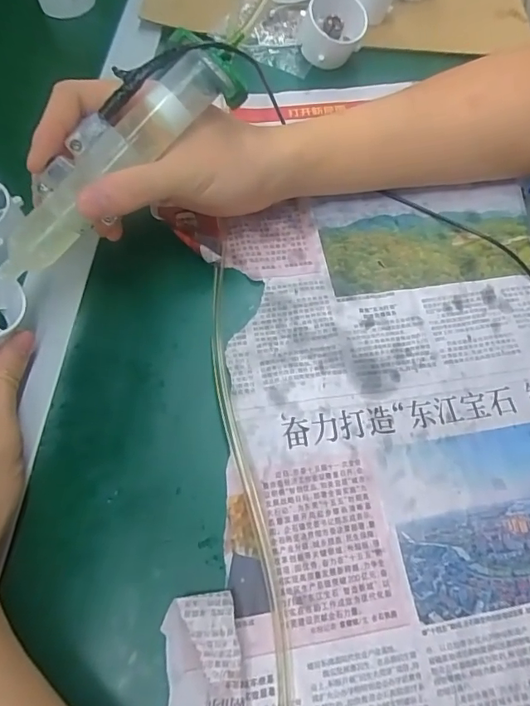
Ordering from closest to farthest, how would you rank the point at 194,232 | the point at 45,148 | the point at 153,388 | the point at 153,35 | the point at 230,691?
the point at 230,691 < the point at 45,148 < the point at 153,388 < the point at 194,232 < the point at 153,35

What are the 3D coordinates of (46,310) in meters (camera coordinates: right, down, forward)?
(-0.134, -0.027, 0.308)

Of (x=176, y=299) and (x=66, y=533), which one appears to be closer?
(x=66, y=533)

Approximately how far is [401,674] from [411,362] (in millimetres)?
157

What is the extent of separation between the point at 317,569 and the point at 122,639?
0.315ft

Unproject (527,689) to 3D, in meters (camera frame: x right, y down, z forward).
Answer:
(0.120, 0.153, 0.239)

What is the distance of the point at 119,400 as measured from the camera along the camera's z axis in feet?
0.95

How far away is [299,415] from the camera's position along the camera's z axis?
28.3cm

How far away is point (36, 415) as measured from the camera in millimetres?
286

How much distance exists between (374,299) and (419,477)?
0.11m

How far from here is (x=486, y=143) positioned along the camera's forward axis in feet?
1.05

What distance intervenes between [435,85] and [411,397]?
21.4 centimetres

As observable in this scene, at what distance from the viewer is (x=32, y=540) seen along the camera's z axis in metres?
0.26

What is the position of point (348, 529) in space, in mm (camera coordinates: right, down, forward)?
(44, 90, 265)

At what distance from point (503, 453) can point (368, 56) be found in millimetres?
343

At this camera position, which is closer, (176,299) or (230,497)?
(230,497)

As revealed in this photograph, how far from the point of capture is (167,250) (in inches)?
12.67

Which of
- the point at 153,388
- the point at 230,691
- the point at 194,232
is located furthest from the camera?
the point at 194,232

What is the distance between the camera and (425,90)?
32.1cm

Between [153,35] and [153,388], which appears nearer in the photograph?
[153,388]

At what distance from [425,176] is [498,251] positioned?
0.07 meters

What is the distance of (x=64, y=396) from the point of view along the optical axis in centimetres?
29.0

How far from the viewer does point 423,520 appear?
10.55 inches
